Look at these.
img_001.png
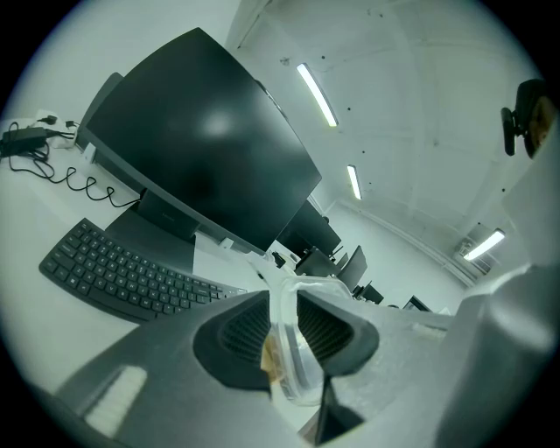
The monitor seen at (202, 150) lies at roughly 0.21 m from the camera.
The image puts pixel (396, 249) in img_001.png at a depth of 2.77 m.
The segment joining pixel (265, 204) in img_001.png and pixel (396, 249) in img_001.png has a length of 3.97 m.
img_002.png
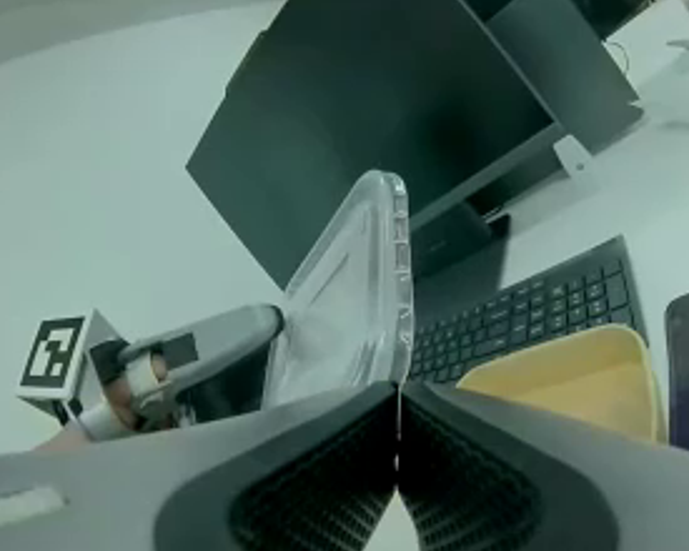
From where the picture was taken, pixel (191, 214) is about 1.76 m away.
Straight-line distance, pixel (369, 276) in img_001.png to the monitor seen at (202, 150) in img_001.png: 3.77 m.
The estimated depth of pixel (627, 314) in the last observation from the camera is 0.24 m.
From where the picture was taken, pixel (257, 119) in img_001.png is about 0.24 m away.
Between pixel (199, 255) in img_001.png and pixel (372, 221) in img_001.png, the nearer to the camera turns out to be pixel (199, 255) in img_001.png.
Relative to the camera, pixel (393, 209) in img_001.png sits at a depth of 2.88 m.
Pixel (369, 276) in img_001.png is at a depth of 2.80 m.
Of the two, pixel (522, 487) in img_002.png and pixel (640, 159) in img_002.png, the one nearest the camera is pixel (522, 487) in img_002.png.
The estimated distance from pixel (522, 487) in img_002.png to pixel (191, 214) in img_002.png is 1.89 m.
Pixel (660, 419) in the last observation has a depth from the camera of 0.17 m.
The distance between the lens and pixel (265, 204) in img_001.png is 0.33 m.
